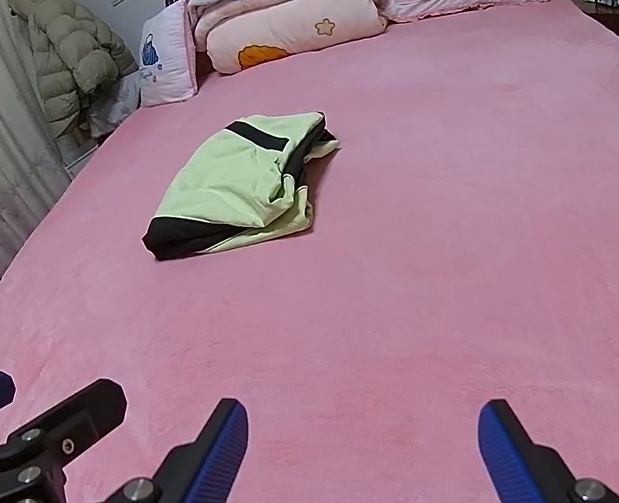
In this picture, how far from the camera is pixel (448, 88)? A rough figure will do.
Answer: 0.78 m
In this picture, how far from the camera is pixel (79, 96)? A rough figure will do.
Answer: 1.67 m
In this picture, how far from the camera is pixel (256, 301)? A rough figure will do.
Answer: 0.49 m
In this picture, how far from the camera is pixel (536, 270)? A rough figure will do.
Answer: 0.38 m
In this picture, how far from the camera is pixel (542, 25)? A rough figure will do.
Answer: 0.97 m
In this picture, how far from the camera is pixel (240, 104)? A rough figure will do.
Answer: 1.09 m
